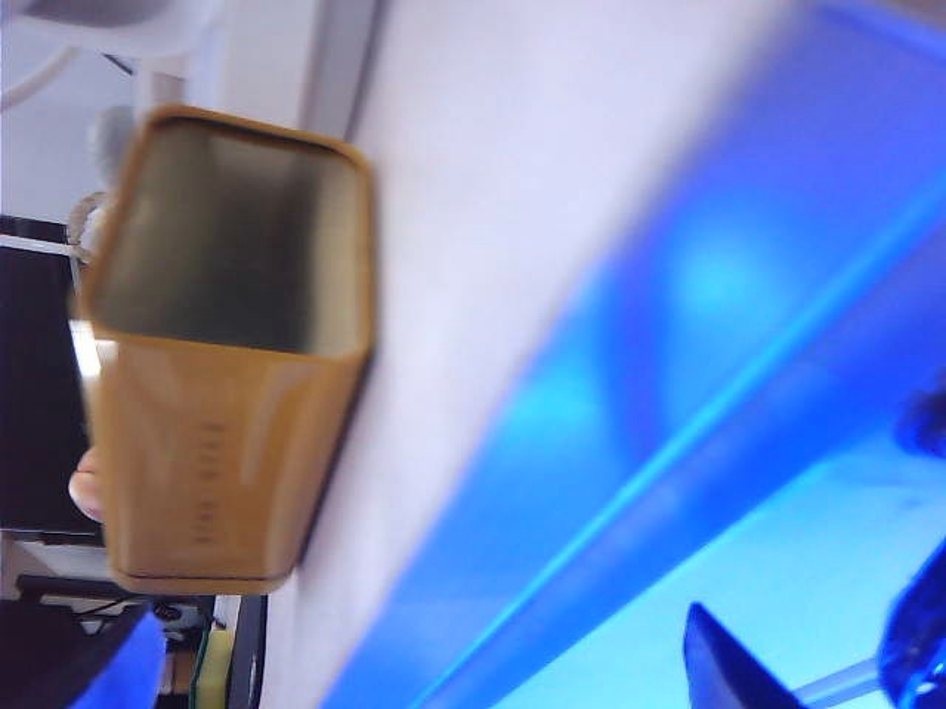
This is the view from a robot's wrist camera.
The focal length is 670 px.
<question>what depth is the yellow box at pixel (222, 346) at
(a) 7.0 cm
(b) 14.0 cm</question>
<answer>(b)</answer>
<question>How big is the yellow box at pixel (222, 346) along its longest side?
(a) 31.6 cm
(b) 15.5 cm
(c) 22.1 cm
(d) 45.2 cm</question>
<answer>(b)</answer>
